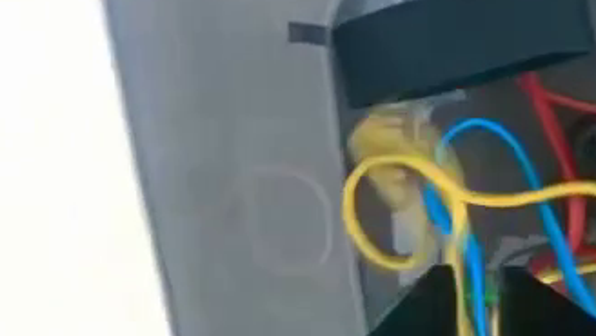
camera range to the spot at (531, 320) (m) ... 0.077
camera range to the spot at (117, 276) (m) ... 0.194
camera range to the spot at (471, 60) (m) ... 0.127
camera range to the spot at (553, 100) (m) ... 0.138
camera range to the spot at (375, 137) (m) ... 0.158
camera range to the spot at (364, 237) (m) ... 0.163
